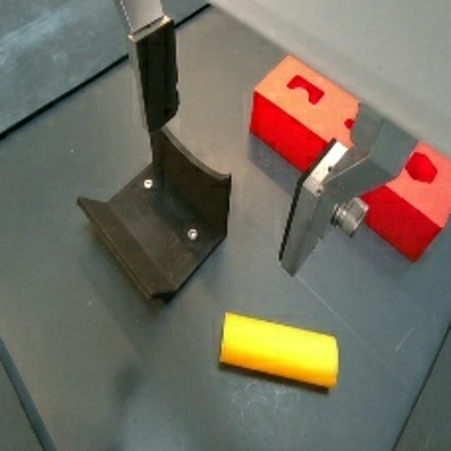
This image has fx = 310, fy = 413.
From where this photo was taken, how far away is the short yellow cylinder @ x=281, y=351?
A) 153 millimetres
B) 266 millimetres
B)
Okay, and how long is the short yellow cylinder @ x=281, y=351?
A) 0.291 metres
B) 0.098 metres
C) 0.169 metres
B)
